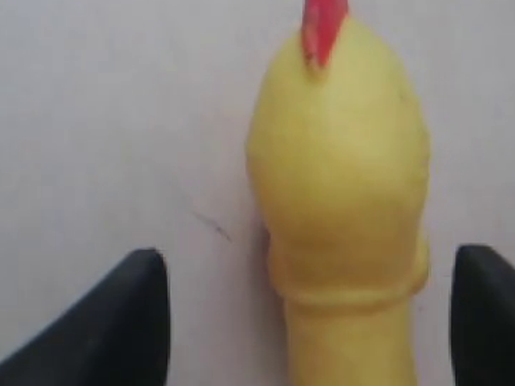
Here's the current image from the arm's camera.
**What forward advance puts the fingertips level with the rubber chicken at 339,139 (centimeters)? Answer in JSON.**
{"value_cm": 1.3}

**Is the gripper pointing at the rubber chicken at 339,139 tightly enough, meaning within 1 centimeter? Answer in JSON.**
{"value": false}

